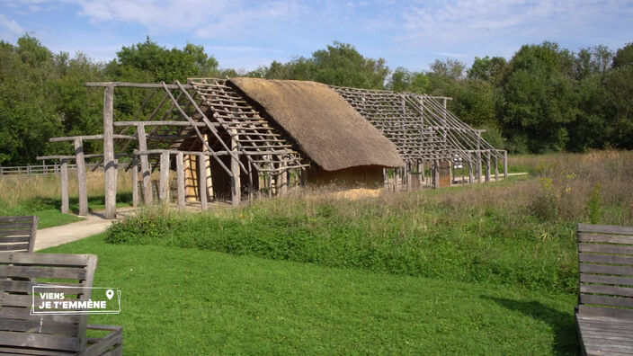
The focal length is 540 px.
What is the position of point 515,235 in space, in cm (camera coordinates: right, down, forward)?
(335, 98, 901)

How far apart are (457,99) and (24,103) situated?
29.5 metres

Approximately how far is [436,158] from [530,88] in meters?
20.3

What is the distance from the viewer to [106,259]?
29.2ft

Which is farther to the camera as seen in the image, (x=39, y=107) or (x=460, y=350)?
(x=39, y=107)

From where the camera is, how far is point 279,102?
63.5ft

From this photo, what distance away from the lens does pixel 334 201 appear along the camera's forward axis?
11.9 meters

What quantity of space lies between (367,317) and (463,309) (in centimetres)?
114

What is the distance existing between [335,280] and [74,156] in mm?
12071

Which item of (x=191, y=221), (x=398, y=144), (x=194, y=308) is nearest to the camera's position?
(x=194, y=308)

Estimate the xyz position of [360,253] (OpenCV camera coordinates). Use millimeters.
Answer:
(673, 1173, 8266)

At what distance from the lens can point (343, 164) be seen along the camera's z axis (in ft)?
58.5

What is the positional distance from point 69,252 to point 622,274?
8.86 meters

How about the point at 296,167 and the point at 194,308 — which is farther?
the point at 296,167

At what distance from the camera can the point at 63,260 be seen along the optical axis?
3777 millimetres

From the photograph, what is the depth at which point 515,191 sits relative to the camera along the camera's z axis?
13789 mm

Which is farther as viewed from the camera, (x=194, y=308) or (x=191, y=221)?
(x=191, y=221)

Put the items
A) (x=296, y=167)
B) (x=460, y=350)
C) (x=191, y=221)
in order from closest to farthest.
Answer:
(x=460, y=350) < (x=191, y=221) < (x=296, y=167)

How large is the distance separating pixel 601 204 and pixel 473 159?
17.2m

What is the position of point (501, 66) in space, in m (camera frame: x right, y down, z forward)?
(20.35, -12.33, 58.94)

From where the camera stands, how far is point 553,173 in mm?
16500

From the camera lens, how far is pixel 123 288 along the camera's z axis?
715 centimetres

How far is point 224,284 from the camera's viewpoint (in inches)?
282
